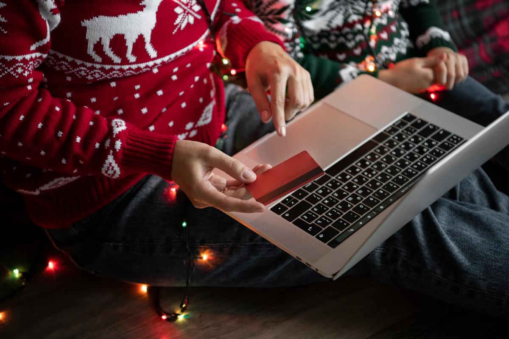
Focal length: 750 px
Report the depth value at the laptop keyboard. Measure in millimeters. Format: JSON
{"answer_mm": 1006}

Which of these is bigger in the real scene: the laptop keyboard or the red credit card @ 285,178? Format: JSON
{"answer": "laptop keyboard"}

